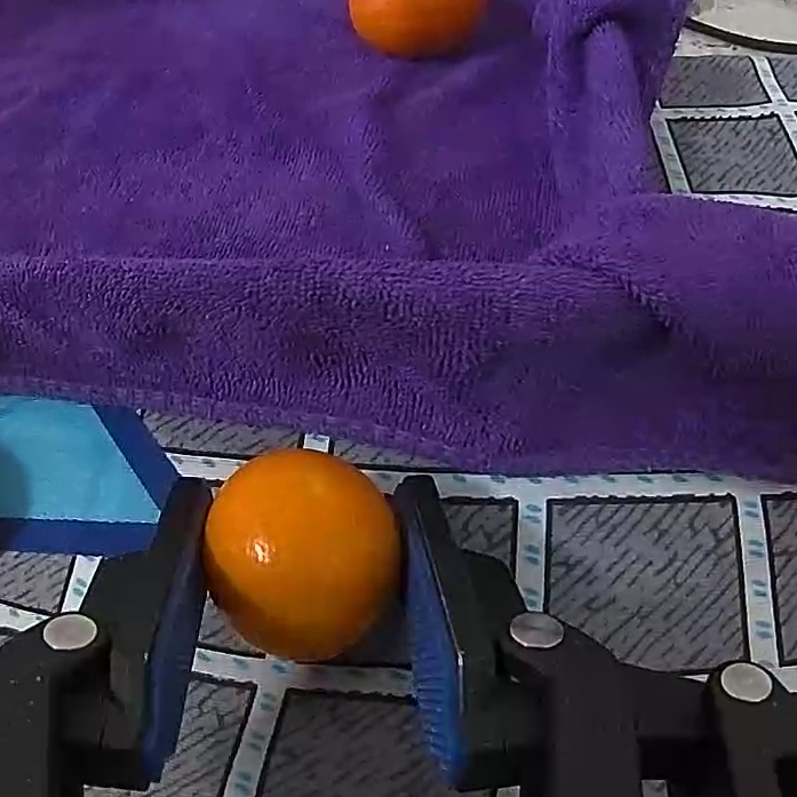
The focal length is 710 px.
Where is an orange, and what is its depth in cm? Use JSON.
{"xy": [303, 550], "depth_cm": 9.2}
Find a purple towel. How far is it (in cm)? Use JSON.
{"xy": [164, 189], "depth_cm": 19.3}
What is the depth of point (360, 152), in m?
0.183
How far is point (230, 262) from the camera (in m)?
0.122
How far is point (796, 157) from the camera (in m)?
0.158
